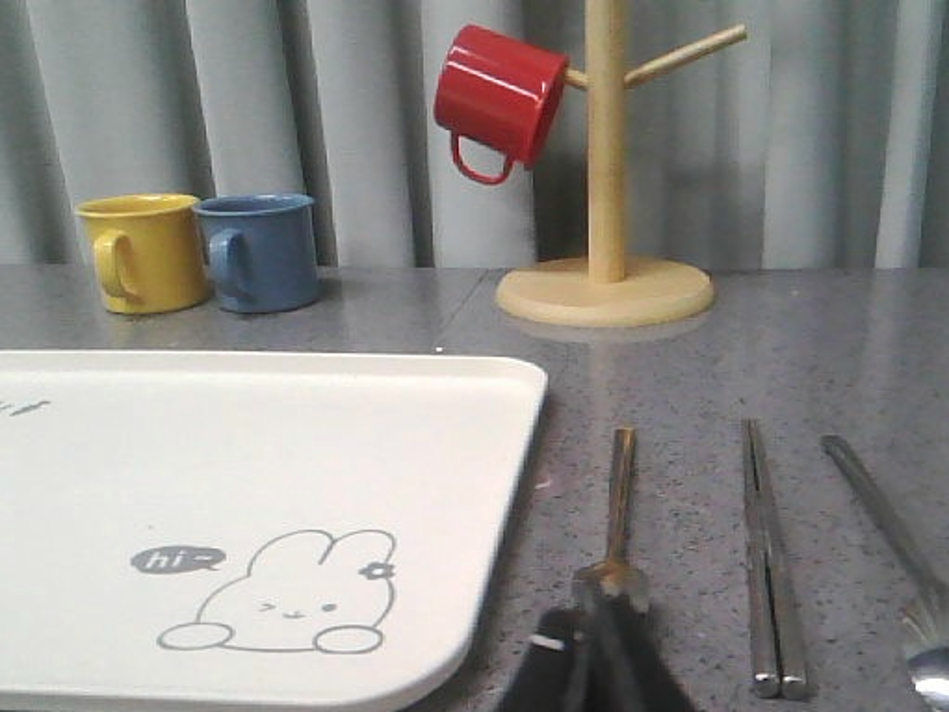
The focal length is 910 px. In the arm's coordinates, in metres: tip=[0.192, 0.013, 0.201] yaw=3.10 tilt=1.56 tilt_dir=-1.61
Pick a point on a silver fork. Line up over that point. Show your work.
Silver fork: pixel (619, 493)
Spot straight below the gripper: below the picture
Error right in the picture: about 0.010 m
Error up in the picture: about 0.225 m
Picture right, in the arm's axes = (cos(yaw), sin(yaw)) = (cos(3.10), sin(3.10)) = (-0.999, 0.042)
Picture up, in the arm's axes = (-sin(yaw), cos(yaw)) = (-0.042, -0.999)
Move = error right * picture right + error up * picture up = 0.010 * (-0.999, 0.042) + 0.225 * (-0.042, -0.999) = (-0.019, -0.224) m
Target = tip + move = (0.192, 0.013) + (-0.019, -0.224) = (0.173, -0.211) m
Distance to move = sqrt((-0.019)^2 + (-0.224)^2) = 0.225 m
Lined up already (within 0.02 m)? 0.225 >= 0.02, so no
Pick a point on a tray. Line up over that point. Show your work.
Tray: pixel (266, 448)
Spot straight below the gripper: below the picture
Error right in the picture: about -0.142 m
Error up in the picture: about 0.270 m
Picture right, in the arm's axes = (cos(yaw), sin(yaw)) = (cos(3.10), sin(3.10)) = (-0.999, 0.042)
Picture up, in the arm's axes = (-sin(yaw), cos(yaw)) = (-0.042, -0.999)
Move = error right * picture right + error up * picture up = -0.142 * (-0.999, 0.042) + 0.270 * (-0.042, -0.999) = (0.131, -0.276) m
Target = tip + move = (0.192, 0.013) + (0.131, -0.276) = (0.323, -0.263) m
Distance to move = sqrt(0.131^2 + (-0.276)^2) = 0.306 m
Lined up already (within 0.02 m)? 0.306 >= 0.02, so no
